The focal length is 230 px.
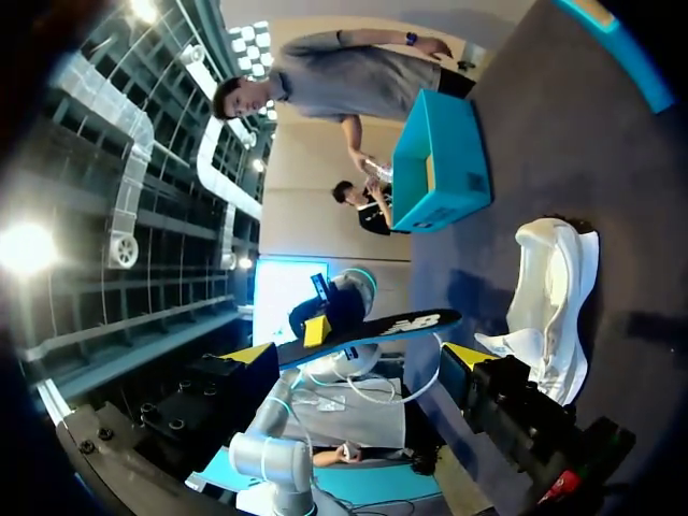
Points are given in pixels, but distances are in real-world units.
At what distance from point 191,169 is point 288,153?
2.919m

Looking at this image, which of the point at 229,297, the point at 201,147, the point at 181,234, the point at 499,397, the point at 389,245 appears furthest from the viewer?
the point at 229,297

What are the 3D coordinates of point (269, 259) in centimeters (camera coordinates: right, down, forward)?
(-80.6, -4.2, 192.1)

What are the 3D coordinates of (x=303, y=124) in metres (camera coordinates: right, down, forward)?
(-0.589, -1.488, 2.024)

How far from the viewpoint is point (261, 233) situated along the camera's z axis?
203.0 centimetres

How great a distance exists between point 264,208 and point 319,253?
2.330 ft

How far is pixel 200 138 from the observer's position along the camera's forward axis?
10.003 ft

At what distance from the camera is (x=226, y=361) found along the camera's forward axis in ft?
0.245

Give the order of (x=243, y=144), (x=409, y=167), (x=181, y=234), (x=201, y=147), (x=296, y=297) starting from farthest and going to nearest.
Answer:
(x=243, y=144) → (x=181, y=234) → (x=201, y=147) → (x=296, y=297) → (x=409, y=167)

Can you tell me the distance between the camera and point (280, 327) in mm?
1839

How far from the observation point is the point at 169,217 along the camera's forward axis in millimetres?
3272

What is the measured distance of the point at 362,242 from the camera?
82.81 inches

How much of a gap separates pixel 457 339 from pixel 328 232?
1.703m

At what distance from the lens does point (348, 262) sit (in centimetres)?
209.7

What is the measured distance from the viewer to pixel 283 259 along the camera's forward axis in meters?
2.011

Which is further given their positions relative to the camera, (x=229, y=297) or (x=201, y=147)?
(x=229, y=297)

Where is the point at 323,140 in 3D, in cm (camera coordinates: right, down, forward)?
(-36.9, -126.6, 204.7)

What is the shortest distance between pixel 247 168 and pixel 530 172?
6337mm

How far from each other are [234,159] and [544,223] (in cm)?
648.4

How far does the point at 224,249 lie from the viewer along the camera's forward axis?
4961mm

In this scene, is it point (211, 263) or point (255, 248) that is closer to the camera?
point (211, 263)

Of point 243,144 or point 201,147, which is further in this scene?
point 243,144

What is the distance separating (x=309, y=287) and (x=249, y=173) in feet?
15.831
